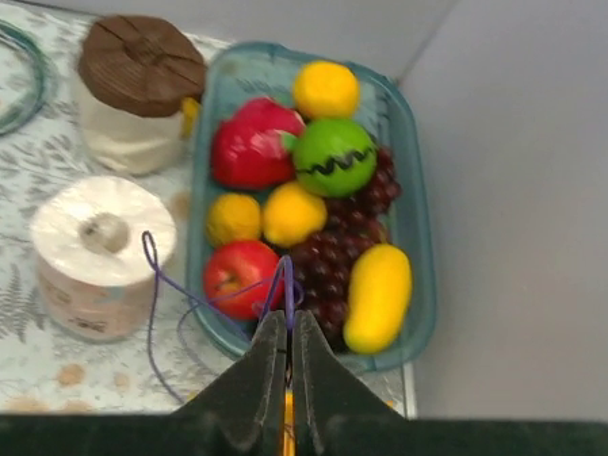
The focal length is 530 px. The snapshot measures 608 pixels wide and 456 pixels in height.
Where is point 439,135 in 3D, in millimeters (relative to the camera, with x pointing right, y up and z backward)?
(165, 112, -660)

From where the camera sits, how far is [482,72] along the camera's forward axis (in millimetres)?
590

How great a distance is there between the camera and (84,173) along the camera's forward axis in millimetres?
561

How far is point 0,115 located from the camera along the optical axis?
55.6 centimetres

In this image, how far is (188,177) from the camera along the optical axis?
599mm

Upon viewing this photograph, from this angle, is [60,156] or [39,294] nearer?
[39,294]

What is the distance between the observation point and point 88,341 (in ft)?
1.60

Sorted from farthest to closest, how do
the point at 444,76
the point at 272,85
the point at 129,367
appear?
the point at 444,76, the point at 272,85, the point at 129,367

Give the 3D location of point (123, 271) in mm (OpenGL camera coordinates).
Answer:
(-141, -34, -414)

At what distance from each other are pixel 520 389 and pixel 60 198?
0.42 m

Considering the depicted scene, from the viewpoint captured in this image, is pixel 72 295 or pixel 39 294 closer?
pixel 72 295

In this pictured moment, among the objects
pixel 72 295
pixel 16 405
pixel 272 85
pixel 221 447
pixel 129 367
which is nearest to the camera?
pixel 221 447

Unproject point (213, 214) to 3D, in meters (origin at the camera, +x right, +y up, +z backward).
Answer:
(-0.092, 0.013, -0.537)

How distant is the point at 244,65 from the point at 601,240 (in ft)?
1.33

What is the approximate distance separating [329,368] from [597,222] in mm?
384

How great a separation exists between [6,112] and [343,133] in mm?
357

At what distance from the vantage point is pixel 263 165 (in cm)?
55.2

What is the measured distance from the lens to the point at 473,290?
54.6 cm

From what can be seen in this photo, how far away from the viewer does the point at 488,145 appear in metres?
0.56

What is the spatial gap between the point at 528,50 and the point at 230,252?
1.133 ft

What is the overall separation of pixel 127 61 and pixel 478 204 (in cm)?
37.4

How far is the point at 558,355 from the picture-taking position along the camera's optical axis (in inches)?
16.80

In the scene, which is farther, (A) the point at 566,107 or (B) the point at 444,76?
(B) the point at 444,76
